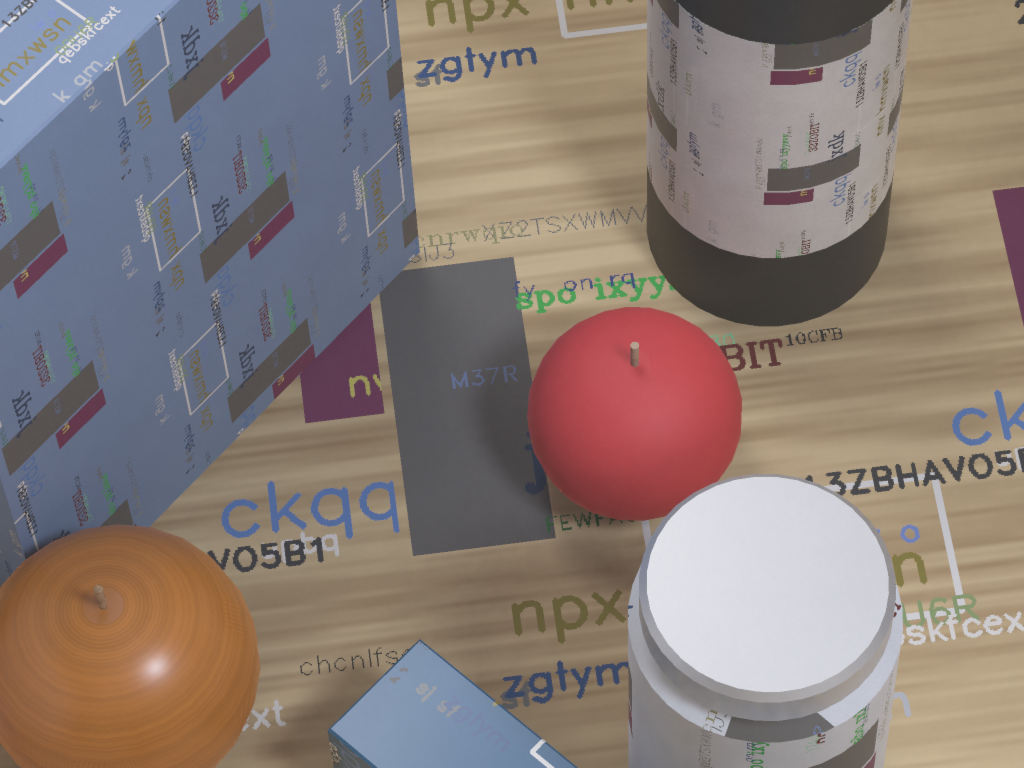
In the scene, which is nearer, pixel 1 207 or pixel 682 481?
pixel 1 207

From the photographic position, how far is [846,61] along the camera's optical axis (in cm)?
102.5

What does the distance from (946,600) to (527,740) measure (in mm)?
146

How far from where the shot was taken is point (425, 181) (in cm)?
117.2

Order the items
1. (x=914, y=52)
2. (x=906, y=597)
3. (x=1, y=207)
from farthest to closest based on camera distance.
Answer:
(x=914, y=52) → (x=906, y=597) → (x=1, y=207)

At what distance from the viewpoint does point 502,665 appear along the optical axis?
1.085 metres

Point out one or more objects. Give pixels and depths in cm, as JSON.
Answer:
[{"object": "jar", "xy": [763, 632], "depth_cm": 93.9}]

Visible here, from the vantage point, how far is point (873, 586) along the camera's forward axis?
37.20 inches

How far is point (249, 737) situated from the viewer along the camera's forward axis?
107.5 centimetres

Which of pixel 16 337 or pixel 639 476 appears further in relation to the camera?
pixel 639 476

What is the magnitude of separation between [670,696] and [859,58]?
19.6cm

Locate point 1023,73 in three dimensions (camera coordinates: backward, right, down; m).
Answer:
(-1.186, 0.165, -0.100)

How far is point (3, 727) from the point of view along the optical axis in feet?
3.371

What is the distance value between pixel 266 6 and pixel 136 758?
0.211 meters

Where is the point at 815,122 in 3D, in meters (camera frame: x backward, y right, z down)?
(-1.046, 0.086, -0.075)

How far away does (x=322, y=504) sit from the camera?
43.84 inches

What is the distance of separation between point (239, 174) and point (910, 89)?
26.2 cm

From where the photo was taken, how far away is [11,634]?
1.021 meters
